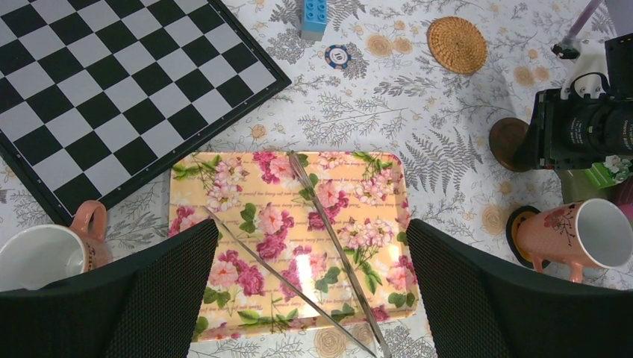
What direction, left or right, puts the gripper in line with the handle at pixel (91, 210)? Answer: left
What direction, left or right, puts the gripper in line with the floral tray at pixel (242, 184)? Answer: left
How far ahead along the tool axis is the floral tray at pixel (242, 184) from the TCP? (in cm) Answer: 17.4
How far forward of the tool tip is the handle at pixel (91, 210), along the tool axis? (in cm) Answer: 9.2
